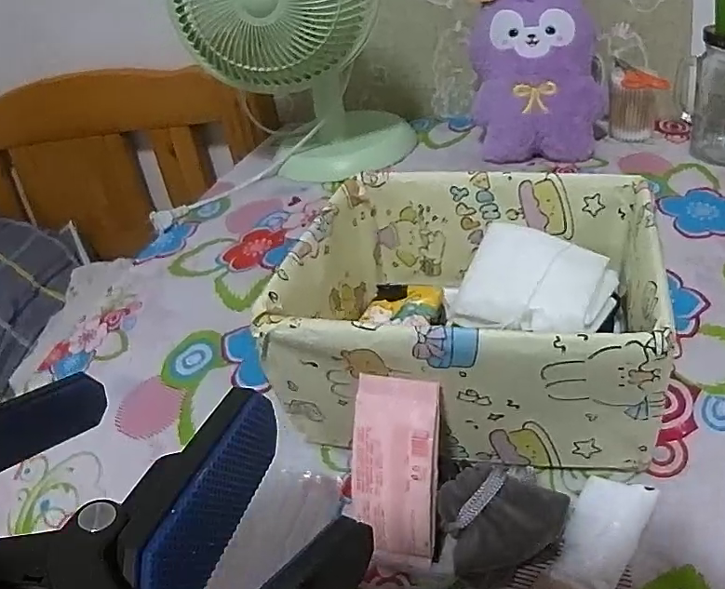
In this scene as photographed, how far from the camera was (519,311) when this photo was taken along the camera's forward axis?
0.296 meters

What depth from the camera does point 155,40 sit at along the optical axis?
78.2cm

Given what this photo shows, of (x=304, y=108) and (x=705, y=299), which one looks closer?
(x=705, y=299)

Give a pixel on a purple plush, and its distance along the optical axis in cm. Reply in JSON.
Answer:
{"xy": [531, 62], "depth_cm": 52.2}

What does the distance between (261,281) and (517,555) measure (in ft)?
1.035

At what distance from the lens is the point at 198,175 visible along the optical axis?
868 mm

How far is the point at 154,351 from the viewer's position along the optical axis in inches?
16.88

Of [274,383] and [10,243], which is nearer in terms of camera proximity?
[274,383]

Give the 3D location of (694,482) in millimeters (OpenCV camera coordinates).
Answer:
(163, 102, 246)

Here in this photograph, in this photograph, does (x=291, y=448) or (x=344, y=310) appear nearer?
(x=291, y=448)

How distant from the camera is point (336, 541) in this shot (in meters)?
0.111

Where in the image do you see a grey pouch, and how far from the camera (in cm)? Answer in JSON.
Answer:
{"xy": [499, 528], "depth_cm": 22.9}

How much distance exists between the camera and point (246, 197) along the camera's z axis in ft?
2.011

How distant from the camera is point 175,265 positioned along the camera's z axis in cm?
52.8

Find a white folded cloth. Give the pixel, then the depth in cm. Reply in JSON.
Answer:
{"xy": [536, 276], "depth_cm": 30.3}

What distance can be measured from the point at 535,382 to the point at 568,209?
5.73 inches

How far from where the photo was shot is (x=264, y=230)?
0.548 m

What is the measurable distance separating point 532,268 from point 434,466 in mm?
126

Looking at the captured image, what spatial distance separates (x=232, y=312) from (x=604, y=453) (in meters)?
0.299

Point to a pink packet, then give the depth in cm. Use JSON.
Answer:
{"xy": [396, 472], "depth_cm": 25.3}

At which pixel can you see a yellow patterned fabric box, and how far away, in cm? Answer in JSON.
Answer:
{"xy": [471, 369], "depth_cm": 24.1}

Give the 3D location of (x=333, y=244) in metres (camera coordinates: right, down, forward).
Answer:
(-0.018, -0.030, 0.346)
